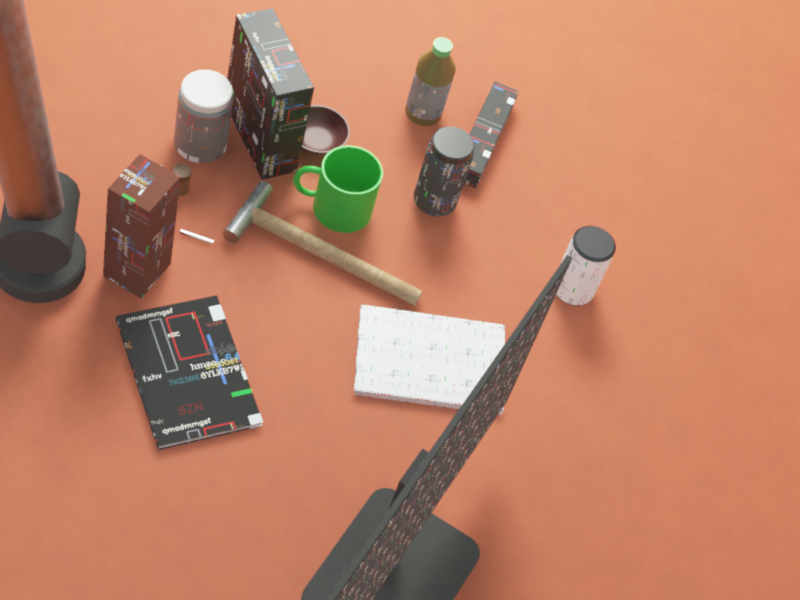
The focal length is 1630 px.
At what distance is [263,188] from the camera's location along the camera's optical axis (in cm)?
245.9

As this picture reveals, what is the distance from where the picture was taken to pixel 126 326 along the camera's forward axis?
2297 mm

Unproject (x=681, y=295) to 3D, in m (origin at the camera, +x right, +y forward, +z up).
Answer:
(0.435, 2.522, 0.007)

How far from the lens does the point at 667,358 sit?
2450 mm

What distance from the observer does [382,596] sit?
213.7cm

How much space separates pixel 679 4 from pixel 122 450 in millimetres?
1326

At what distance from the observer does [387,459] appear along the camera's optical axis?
7.432 ft

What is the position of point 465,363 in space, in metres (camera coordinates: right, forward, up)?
(0.095, 2.363, -0.092)

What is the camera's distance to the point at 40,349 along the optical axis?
2264mm

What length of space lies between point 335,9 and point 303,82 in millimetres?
407

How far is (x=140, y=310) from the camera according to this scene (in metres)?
2.329

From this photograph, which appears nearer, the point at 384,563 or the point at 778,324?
the point at 384,563

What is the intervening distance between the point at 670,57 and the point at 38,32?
3.485ft

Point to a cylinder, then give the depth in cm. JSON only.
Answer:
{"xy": [186, 177], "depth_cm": 242.2}

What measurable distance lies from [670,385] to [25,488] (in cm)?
94.3

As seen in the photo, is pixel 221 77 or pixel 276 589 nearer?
pixel 276 589

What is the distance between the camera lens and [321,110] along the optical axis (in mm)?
2573

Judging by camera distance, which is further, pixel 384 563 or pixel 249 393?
pixel 249 393
